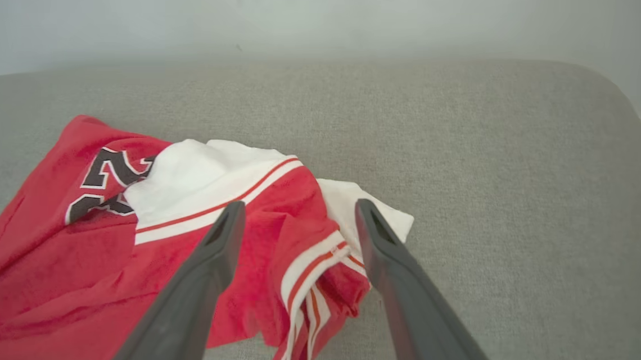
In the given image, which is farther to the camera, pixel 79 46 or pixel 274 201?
pixel 79 46

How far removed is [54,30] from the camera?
48.8cm

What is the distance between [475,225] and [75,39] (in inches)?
28.78

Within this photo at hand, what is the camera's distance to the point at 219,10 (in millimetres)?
455

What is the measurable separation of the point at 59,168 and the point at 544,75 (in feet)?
1.845

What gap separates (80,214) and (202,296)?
9.86 inches

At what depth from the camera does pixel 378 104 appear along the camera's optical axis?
312mm

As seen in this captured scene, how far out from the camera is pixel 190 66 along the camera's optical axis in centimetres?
38.4

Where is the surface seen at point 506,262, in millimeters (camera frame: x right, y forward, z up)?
(153, 224, -68)

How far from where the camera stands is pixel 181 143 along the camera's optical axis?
25.6 cm

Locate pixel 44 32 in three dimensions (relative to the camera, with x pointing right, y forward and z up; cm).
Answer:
(-52.3, 49.3, 28.2)

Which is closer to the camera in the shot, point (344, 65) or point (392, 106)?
point (392, 106)

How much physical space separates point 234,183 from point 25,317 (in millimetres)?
221

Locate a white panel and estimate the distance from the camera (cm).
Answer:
(196,174), 24.5 cm

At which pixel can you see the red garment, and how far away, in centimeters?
(50,258), 22.7 centimeters

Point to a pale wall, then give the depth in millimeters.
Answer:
[287, 10], 451 millimeters

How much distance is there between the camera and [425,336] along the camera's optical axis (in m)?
0.060

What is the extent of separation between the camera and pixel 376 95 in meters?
0.319

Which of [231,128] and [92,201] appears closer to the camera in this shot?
[92,201]

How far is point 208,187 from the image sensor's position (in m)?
0.236
